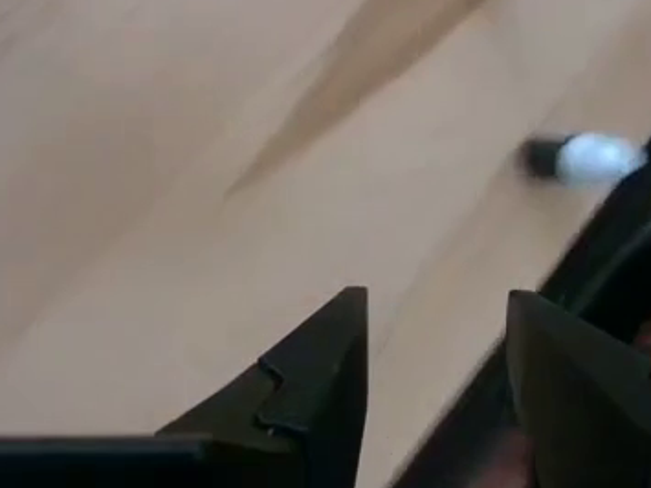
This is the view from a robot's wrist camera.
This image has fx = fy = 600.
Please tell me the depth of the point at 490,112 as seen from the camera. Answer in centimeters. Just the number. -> 22.5
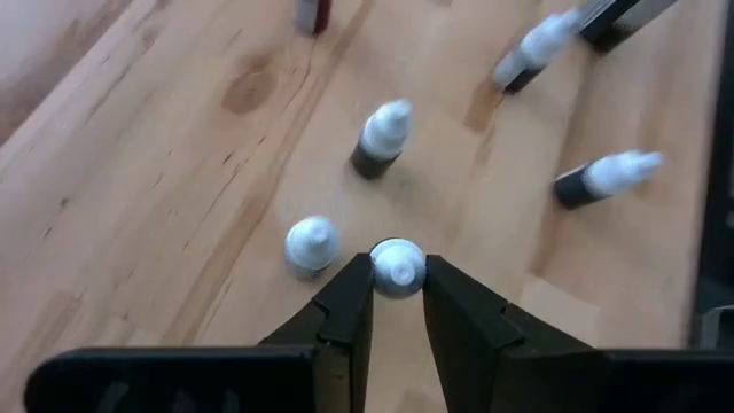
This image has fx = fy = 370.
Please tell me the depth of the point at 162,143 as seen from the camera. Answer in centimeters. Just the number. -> 15.7
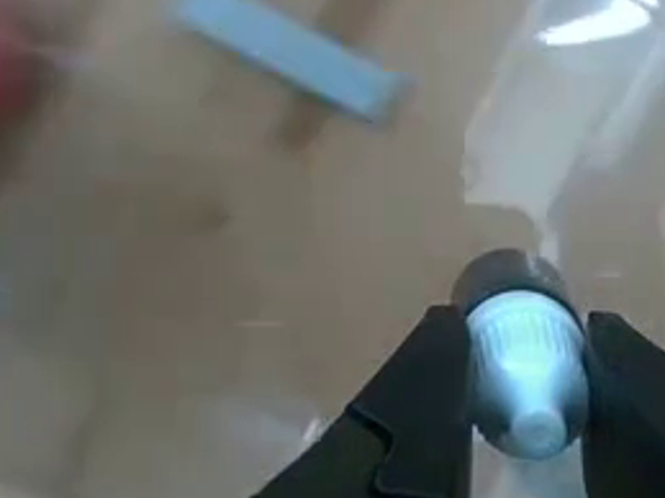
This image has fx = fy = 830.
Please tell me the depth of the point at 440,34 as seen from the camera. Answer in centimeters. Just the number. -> 15.3
